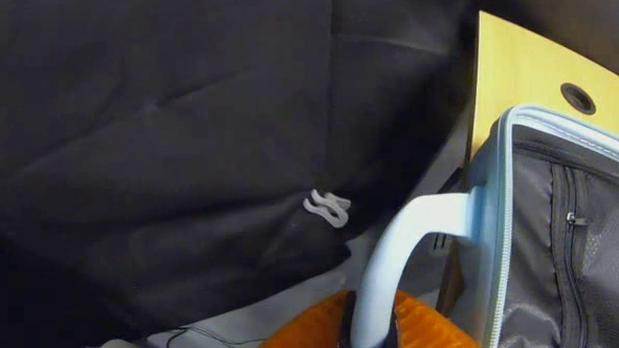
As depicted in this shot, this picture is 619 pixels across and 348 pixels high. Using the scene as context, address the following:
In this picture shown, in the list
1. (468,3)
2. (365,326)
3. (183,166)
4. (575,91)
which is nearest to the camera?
(365,326)

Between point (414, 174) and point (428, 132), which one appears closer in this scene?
point (428, 132)

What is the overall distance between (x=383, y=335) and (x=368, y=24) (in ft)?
1.58

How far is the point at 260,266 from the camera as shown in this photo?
0.81 m

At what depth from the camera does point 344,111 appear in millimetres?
604

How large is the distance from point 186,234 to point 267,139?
0.921 ft

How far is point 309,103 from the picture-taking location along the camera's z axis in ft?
1.75

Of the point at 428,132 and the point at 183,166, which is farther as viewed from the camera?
the point at 428,132

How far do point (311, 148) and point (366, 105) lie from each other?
5.46 inches

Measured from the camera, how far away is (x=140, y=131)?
1.260 ft

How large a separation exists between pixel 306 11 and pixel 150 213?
0.43 m

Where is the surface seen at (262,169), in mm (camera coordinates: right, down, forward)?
(-86, -9, 596)

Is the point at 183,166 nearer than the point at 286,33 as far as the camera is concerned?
No

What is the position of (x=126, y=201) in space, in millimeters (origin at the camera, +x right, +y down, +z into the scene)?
(-290, 53, 463)

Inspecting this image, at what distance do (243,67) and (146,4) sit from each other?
0.559 feet

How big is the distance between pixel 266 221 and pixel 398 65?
46.0 cm

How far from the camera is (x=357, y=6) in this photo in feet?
1.40

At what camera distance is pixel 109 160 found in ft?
1.25

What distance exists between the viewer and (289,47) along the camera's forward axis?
0.43 m

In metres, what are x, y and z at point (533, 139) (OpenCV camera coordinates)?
(0.135, -0.022, 0.167)

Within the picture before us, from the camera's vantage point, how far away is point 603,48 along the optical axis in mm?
314

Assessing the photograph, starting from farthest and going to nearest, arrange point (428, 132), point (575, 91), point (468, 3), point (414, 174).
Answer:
1. point (414, 174)
2. point (428, 132)
3. point (468, 3)
4. point (575, 91)

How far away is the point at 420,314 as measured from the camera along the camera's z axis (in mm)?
114
